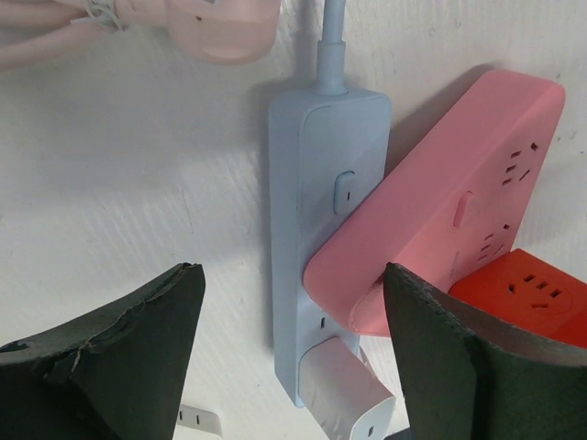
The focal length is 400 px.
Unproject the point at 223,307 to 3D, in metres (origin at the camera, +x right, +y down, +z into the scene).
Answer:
(-0.038, 0.047, 0.215)

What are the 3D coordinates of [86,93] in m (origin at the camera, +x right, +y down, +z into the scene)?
(-0.076, -0.047, 0.146)

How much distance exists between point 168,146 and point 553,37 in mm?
177

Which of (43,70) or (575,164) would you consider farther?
(575,164)

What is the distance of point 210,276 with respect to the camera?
0.202 m

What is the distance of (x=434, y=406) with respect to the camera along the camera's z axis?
0.095 meters

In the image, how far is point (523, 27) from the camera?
172mm

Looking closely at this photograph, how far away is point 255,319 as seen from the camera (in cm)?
22.5

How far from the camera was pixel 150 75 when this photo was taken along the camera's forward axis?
0.148 metres

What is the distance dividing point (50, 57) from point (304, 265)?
0.119m

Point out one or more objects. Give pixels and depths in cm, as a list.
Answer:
- white charger plug (350, 390): 17.2 cm
- pink power strip (442, 202): 14.7 cm
- pale blue power strip (327, 211): 15.7 cm
- red cube adapter (548, 298): 17.5 cm

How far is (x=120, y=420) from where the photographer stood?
0.270 feet

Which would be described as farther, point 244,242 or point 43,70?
point 244,242

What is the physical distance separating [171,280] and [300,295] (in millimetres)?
66

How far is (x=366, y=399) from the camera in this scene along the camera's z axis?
0.169m

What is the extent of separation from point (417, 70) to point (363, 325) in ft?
0.361

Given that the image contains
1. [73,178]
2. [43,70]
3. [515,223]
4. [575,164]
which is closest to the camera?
[43,70]

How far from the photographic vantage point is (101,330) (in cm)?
8.3
